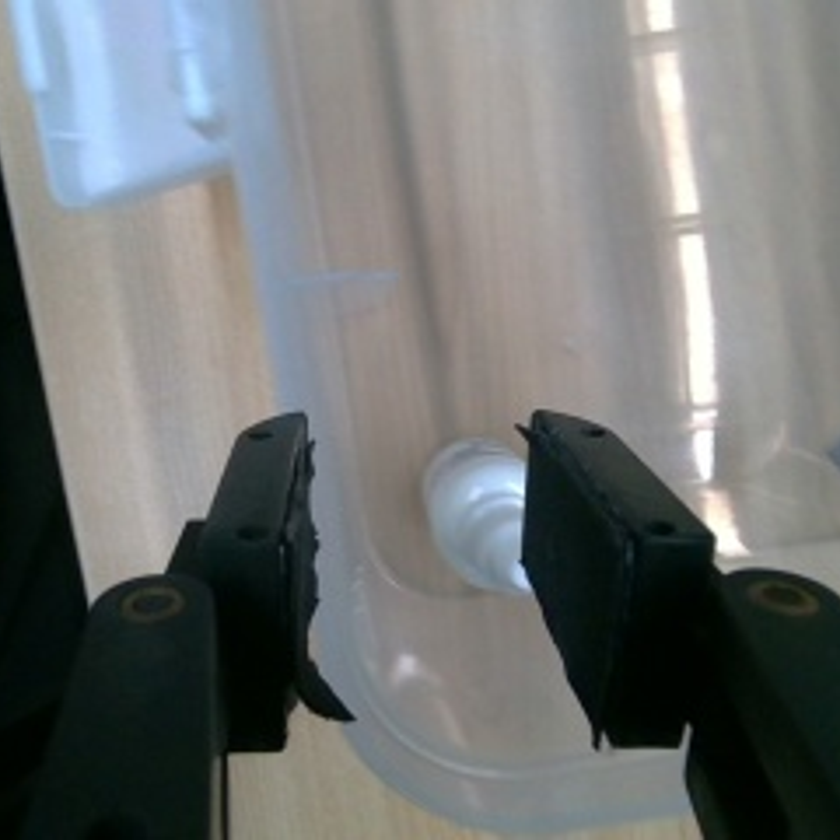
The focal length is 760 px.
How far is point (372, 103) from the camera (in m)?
0.217
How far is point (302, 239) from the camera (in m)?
0.221
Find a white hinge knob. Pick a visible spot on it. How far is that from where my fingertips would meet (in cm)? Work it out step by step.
Where the fingertips would meet: pixel (416, 464), depth: about 11.2 cm
White hinge knob: pixel (474, 509), depth: about 22.6 cm
Ahead = object depth - fingertip depth = 22.6 - 11.2 = 11.4 cm
Right of the fingertips: about 2.6 cm
Down from the fingertips: about 2.0 cm
Distance = sqrt(ahead^2 + right^2 + down^2) = sqrt(11.4^2 + 2.6^2 + 2.0^2) = 11.9 cm
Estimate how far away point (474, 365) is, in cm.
22.5
